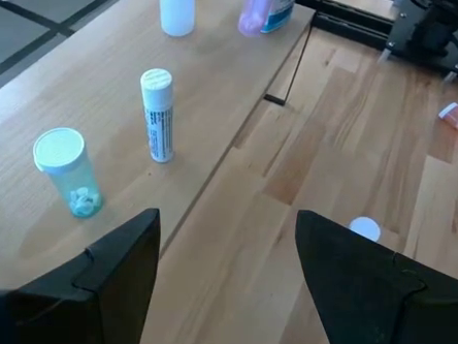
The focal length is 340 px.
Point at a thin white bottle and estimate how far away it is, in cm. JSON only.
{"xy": [158, 114], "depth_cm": 20.3}
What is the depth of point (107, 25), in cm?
34.2
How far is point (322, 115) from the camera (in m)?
0.486
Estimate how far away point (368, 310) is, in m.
0.069
